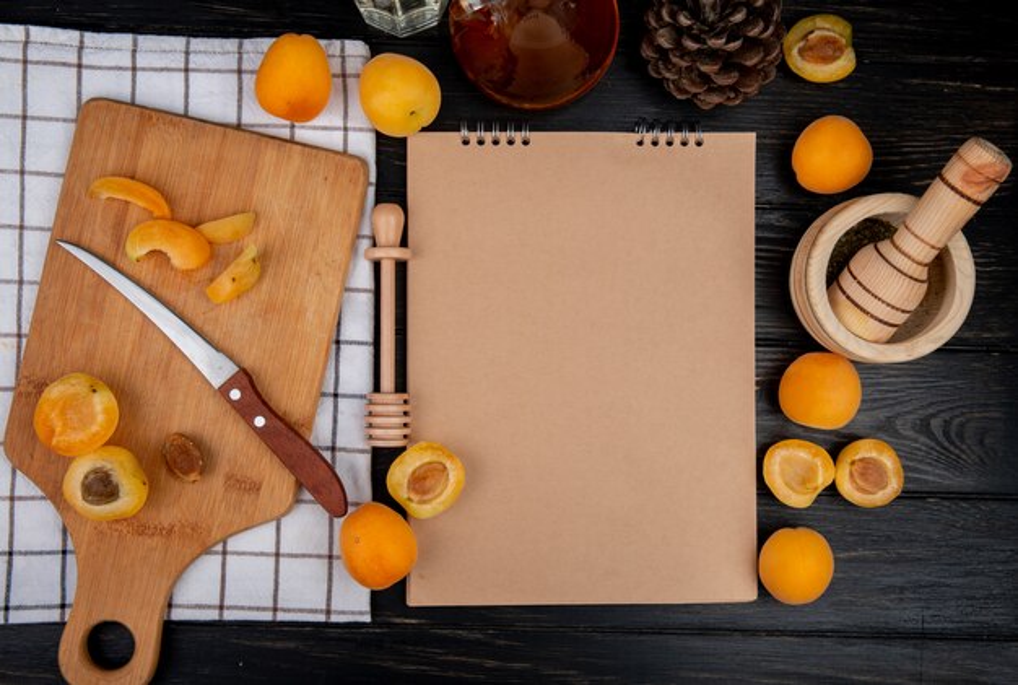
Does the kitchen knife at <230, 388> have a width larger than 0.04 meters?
no
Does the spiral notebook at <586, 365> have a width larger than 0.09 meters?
yes
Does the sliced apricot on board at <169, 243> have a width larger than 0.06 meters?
no
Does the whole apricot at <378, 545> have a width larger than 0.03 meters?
yes
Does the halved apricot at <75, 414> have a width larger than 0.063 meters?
no
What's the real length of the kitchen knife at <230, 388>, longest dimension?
22.1 centimeters, roughly.
